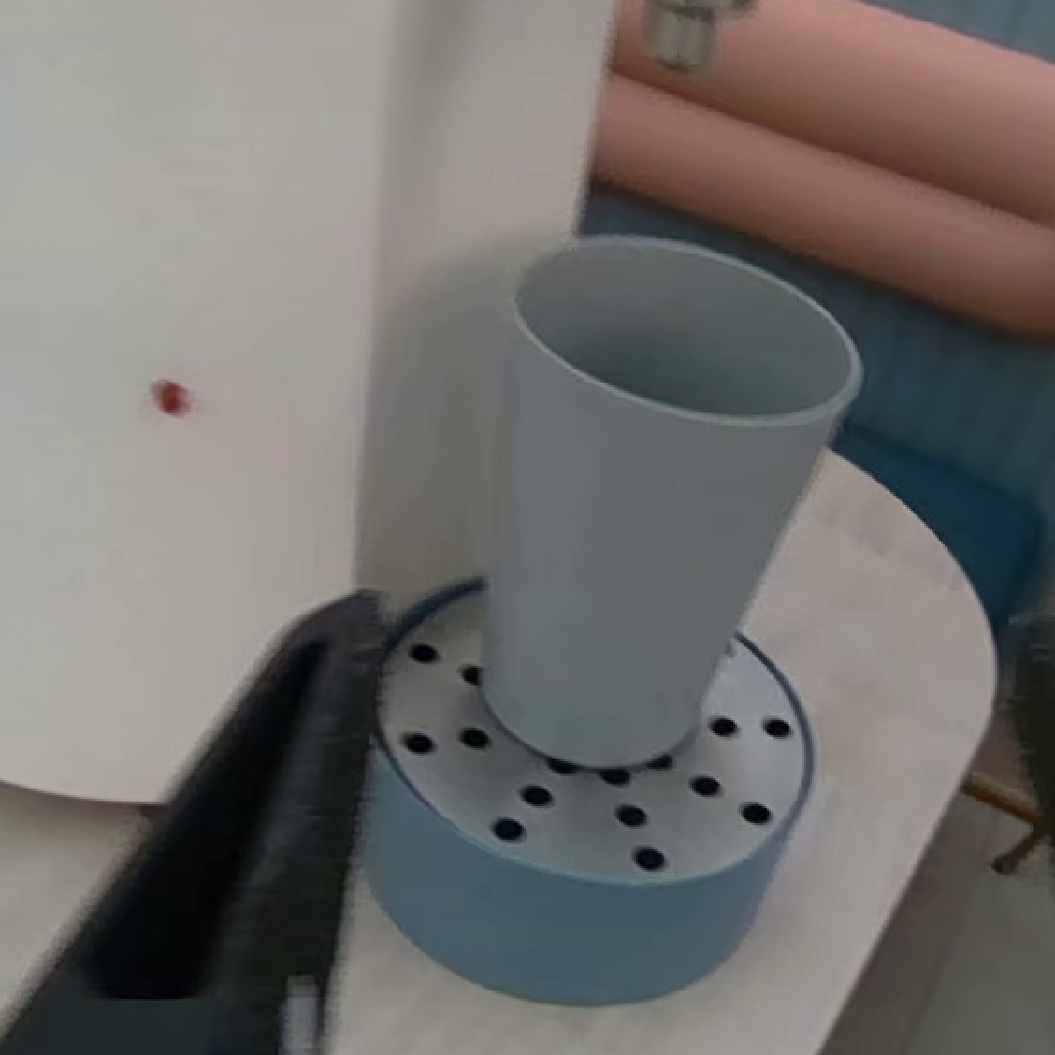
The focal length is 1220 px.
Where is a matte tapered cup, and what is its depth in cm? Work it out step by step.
Pixel: (683, 378)
Edges: (505, 726), (725, 259)
Apparent span = √((725 - 505)² + (726 - 259)²) = 516 px
True span ≈ 12.5 cm
Depth = focal length × true span / apparent span = 1220 × 12.5 / 516 = 29.6 cm
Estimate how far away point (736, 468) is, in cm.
24.3
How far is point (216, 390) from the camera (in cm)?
24.3
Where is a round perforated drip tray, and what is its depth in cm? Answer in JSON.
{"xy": [657, 822], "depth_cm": 30.3}
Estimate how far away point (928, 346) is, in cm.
122.4
